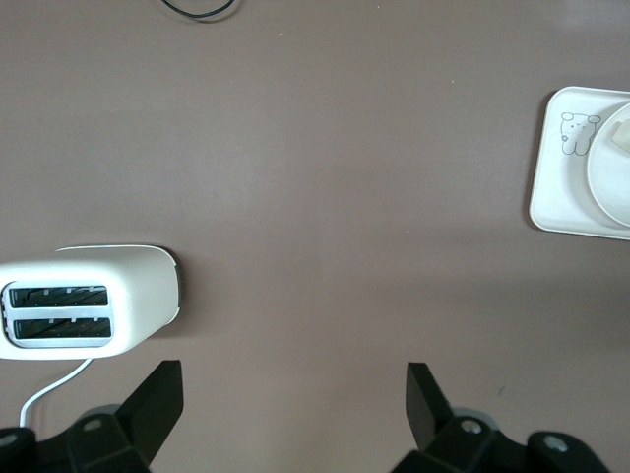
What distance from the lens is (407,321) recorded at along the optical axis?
631mm

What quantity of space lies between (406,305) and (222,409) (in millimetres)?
361

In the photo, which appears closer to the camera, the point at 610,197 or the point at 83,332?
the point at 83,332

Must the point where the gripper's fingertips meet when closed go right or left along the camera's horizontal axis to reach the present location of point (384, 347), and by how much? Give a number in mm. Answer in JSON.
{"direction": "right", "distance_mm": 121}

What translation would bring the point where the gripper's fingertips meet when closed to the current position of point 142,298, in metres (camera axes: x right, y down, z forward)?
(-0.228, 0.015, 0.350)

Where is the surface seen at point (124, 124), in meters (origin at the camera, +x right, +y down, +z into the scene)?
(-0.312, -0.187, 0.611)

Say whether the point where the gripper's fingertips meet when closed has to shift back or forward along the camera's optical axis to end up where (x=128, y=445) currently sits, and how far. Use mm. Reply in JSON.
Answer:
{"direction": "back", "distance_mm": 71}

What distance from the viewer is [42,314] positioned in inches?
20.22

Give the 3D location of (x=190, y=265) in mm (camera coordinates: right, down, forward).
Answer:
(-212, 41, 632)

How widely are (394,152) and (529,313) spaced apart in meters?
0.345

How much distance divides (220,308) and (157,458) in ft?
0.984

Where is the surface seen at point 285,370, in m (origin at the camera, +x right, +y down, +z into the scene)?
(-0.054, 0.219, 0.646)

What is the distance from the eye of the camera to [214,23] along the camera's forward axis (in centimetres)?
59.1

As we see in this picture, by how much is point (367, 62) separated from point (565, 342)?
556 millimetres

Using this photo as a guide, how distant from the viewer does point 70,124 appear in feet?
2.011

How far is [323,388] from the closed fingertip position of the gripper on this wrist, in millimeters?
519

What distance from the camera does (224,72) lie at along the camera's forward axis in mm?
598

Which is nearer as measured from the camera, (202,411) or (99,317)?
(99,317)

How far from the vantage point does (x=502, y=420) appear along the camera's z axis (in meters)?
0.643

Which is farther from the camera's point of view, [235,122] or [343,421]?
[343,421]

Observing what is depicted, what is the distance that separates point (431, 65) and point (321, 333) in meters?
0.462

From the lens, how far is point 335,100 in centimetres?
59.7

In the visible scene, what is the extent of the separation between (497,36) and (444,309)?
1.425ft

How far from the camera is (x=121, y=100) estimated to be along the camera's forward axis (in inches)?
23.88

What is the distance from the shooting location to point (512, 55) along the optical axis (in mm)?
583
